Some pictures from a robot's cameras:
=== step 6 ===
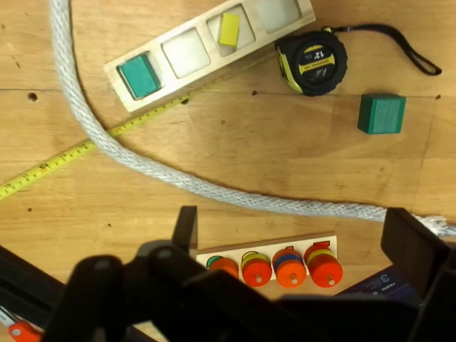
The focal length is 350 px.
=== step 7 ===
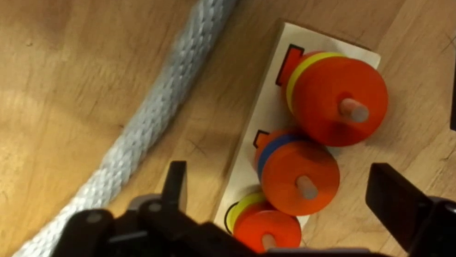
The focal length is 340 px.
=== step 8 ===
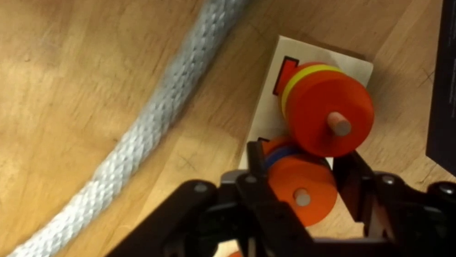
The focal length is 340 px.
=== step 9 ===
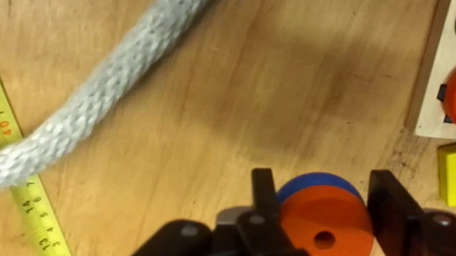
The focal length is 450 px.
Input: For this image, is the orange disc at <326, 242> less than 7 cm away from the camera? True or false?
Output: false
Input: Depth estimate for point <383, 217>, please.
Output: 15.3 cm, roughly.
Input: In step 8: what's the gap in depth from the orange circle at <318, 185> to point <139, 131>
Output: About 2.7 cm.
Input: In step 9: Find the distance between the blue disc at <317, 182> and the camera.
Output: About 16.7 cm.
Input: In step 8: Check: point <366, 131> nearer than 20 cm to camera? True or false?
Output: true
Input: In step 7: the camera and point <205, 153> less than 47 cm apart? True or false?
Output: true
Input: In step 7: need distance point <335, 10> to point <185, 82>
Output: Somewhere around 8.7 cm.
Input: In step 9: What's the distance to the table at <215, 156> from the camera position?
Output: It's 24.2 cm away.
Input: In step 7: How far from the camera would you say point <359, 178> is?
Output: Close to 21.2 cm.
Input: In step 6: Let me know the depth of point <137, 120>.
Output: Point <137, 120> sits about 38.5 cm away.
